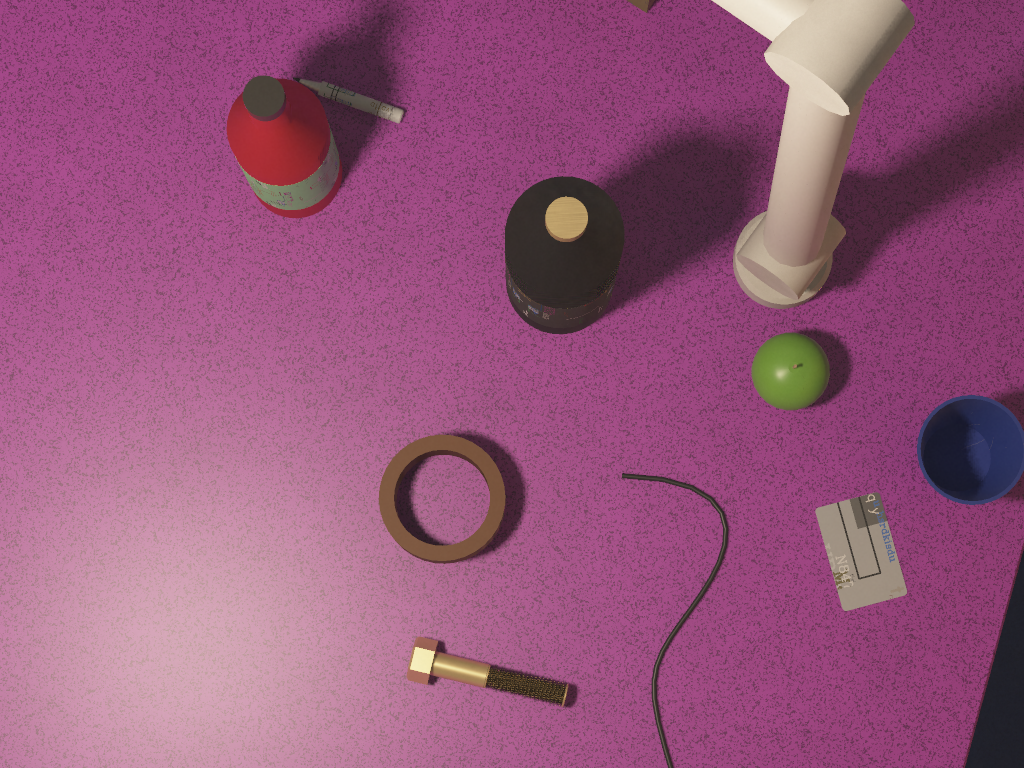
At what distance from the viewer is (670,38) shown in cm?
234.7

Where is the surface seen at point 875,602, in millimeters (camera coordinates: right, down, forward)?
(292, 176, 2297)

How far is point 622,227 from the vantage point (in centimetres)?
209.3

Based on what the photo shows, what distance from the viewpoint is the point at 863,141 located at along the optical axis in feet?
7.67

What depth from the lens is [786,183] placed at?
1.94 metres

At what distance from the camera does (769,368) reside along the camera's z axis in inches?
89.17

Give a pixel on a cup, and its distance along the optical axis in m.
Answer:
(971, 449), 2.307 m

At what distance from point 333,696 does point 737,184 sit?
0.53 meters

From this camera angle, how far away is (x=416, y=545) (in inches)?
88.77

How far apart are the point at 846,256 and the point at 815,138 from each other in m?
0.55

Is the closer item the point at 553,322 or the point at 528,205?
the point at 528,205

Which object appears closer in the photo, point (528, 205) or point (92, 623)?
point (528, 205)

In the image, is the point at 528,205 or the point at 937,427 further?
the point at 937,427

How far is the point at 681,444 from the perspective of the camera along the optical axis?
231.1 centimetres

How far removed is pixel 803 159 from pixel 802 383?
0.44 meters

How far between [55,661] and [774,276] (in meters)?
0.65

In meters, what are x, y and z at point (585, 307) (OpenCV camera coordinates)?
(0.056, -0.058, 2.185)

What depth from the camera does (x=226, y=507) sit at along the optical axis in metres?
2.31
